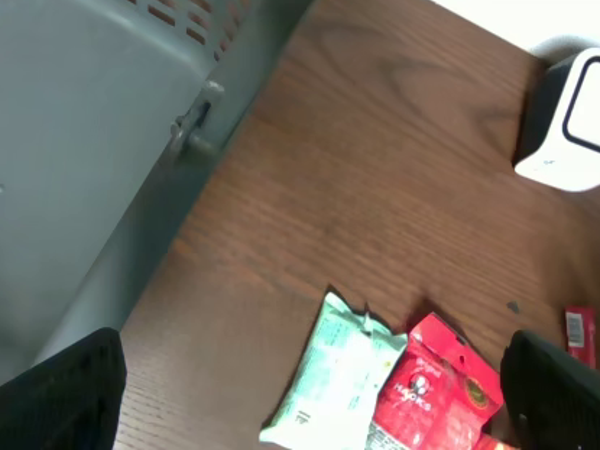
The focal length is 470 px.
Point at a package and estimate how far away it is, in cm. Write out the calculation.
Pixel: (353, 350)
Edge pixels: (298, 368), (375, 404)
Apparent size = √((375 - 298)² + (404 - 368)²) = 85 px
True size ≈ 7.1 cm
Depth = focal length · true size / apparent size = 470 · 7.1 / 85 = 39.3 cm
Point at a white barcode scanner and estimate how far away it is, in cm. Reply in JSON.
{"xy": [587, 96], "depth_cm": 44.3}
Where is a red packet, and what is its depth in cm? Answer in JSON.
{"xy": [581, 314], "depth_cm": 48.4}
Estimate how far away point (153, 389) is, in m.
0.382
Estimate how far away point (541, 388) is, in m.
0.080
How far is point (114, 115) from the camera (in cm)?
39.0
